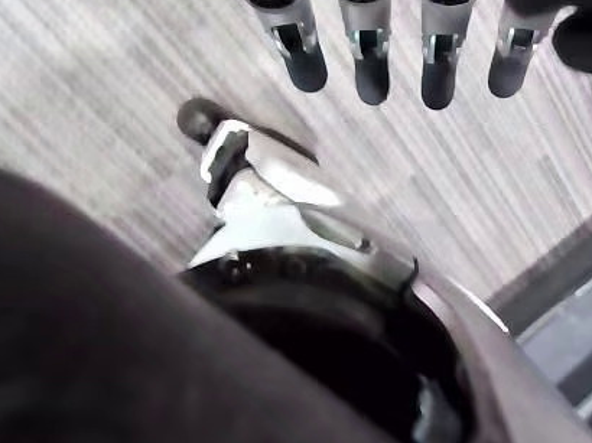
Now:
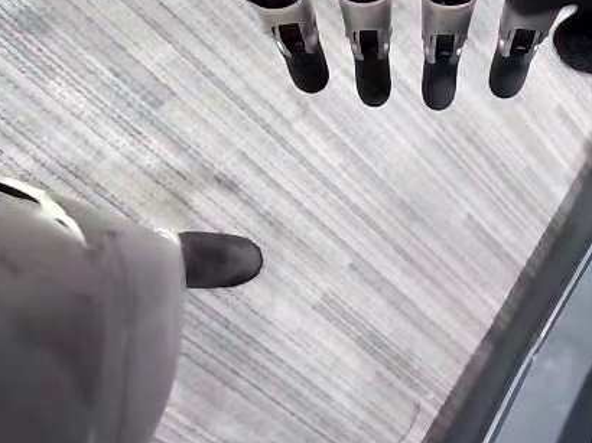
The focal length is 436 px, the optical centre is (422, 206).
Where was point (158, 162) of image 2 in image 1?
hidden
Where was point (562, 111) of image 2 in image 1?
out of view
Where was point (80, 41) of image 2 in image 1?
out of view
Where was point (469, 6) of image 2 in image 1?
on the gripper
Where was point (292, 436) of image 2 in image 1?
hidden
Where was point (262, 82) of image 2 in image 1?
out of view
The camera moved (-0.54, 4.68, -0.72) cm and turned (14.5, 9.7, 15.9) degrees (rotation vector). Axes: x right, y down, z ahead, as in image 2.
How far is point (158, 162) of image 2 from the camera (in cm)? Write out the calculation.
Match in image 1: hidden, so can't triangulate
Estimated depth ≈ 53.4 cm
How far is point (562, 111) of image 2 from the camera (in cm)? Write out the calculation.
Match in image 1: out of view, so can't triangulate
Estimated depth ≈ 87.8 cm
